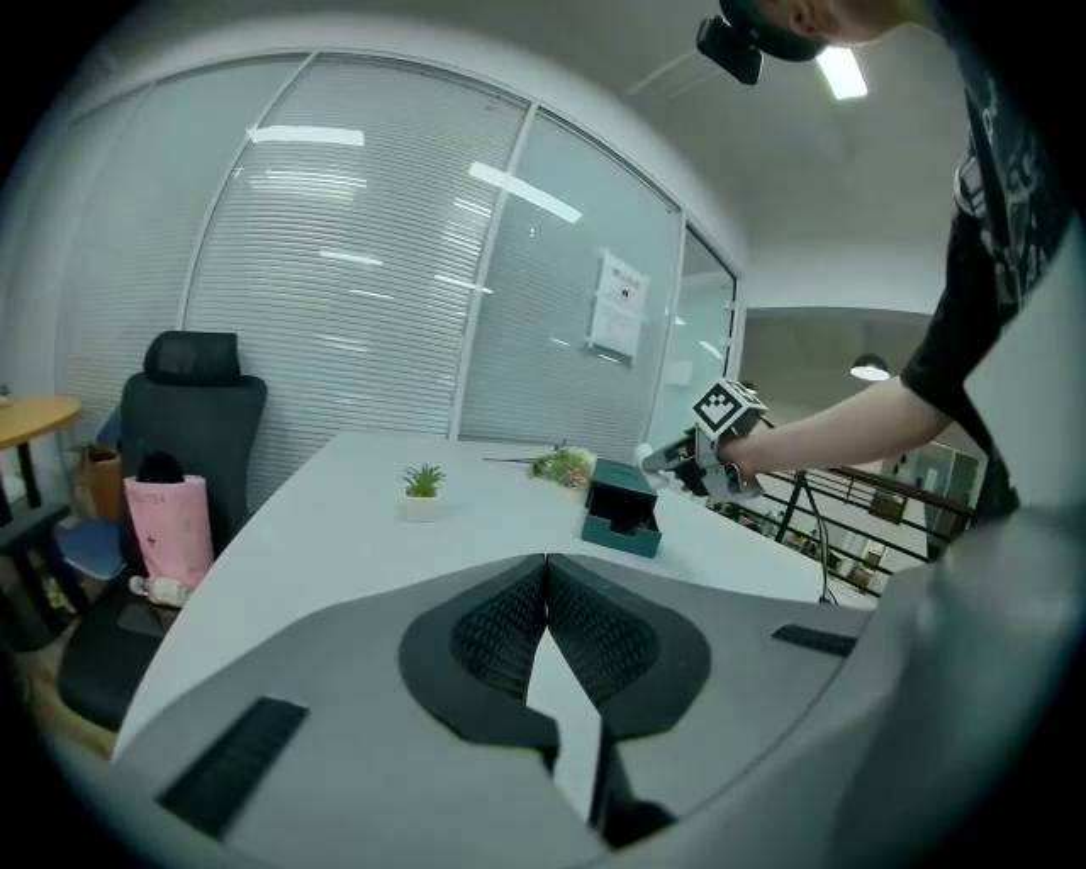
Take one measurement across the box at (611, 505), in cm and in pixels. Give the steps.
Actual size ≈ 15.0 cm
Opposite edges: (587, 500), (652, 514)
Size in pixels = √((652 − 587)² + (514 − 500)²) = 66 px
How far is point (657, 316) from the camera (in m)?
1.362
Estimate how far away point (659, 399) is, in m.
1.480
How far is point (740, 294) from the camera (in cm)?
183.0
